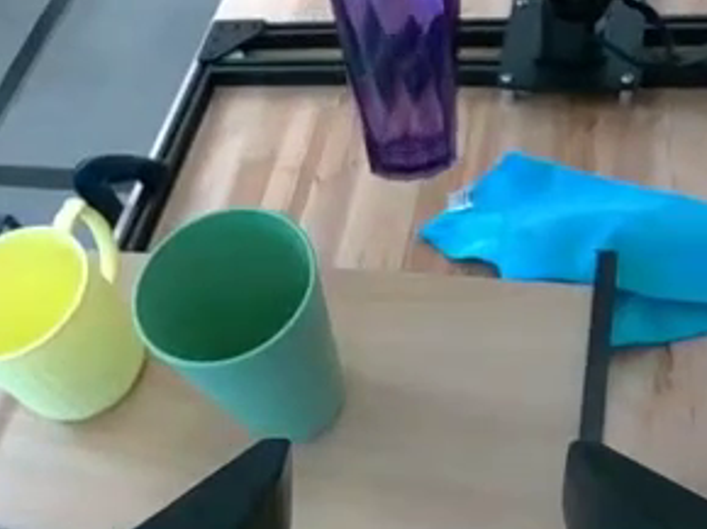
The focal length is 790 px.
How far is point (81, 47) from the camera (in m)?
2.415
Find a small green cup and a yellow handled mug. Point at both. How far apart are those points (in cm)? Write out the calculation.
Small green cup: pixel (227, 298), depth: about 40.4 cm
Yellow handled mug: pixel (32, 308), depth: about 46.4 cm
Difference across the image: about 12.6 cm
Depth difference = 46.4 - 40.4 = 6.0 cm
Distance = sqrt(difference across the image^2 + depth difference^2) = sqrt(12.6^2 + 6.0^2) = 14.0 cm
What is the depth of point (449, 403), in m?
0.438
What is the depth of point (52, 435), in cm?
47.9
